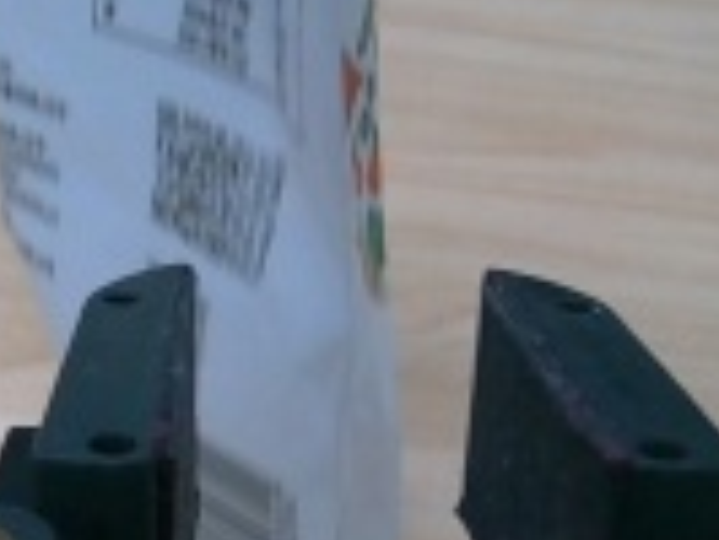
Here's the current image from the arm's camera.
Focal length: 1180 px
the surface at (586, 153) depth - 28.8cm
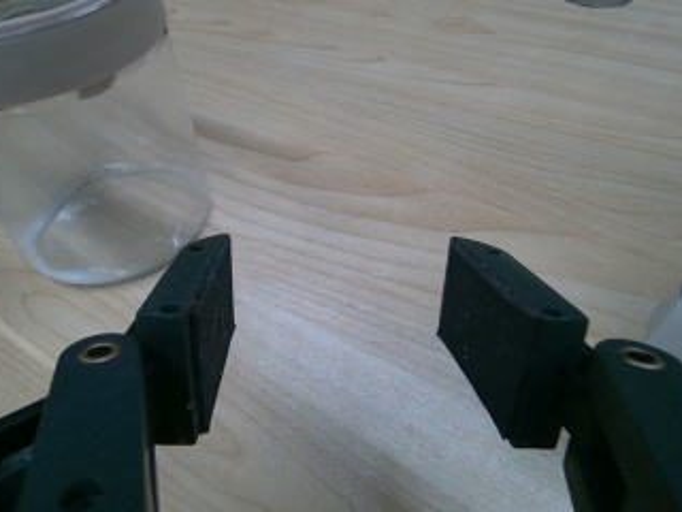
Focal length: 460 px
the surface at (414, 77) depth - 26.4cm
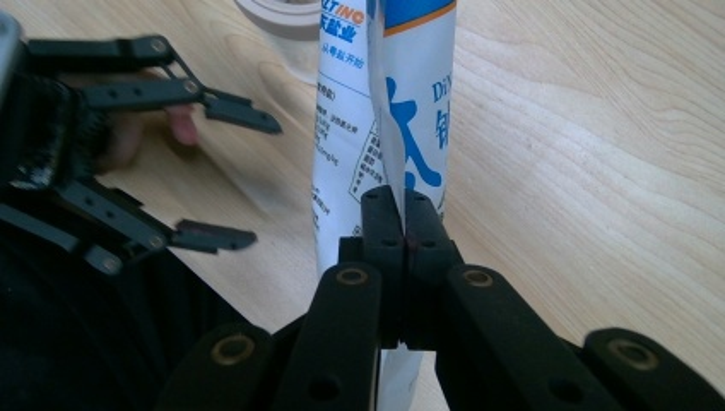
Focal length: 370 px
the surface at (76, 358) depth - 26.9cm
